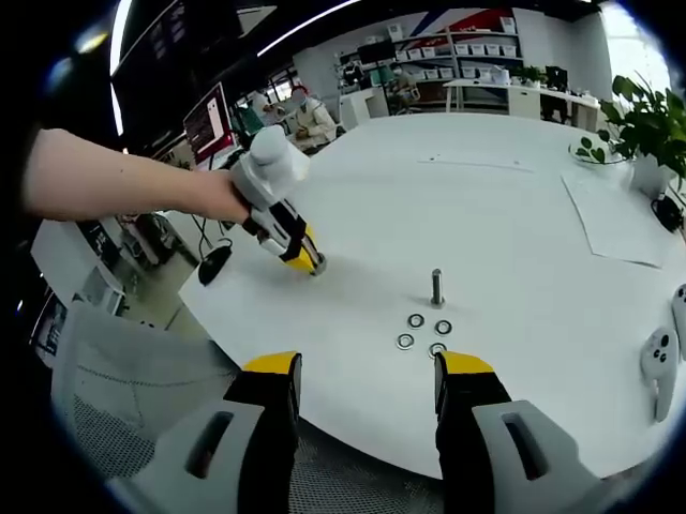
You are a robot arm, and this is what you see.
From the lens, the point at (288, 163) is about 0.205 m away.
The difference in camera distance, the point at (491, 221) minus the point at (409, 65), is -3.371 m.
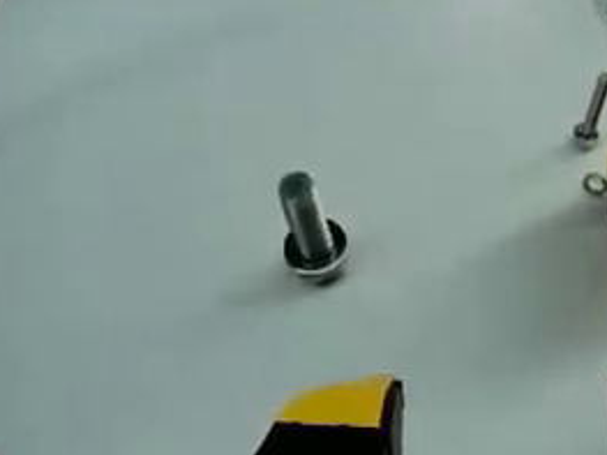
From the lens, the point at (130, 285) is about 0.306 m away.
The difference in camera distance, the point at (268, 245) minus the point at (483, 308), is 0.052 m.
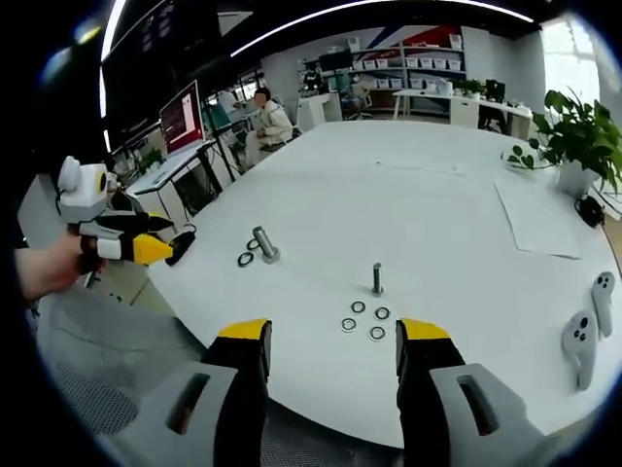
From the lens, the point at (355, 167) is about 0.567 m away.
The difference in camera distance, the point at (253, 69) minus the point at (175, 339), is 3.977 m.
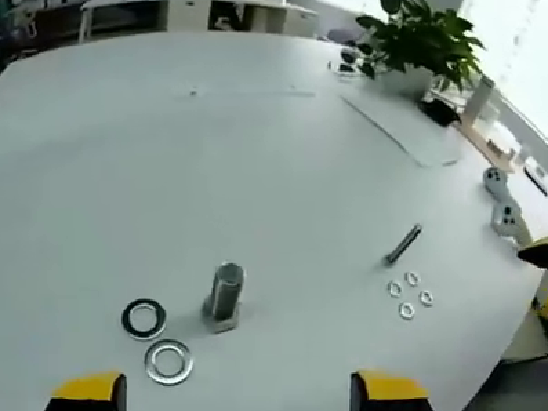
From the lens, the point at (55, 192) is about 0.265 m away.
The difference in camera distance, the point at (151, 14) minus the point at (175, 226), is 3.390 m.
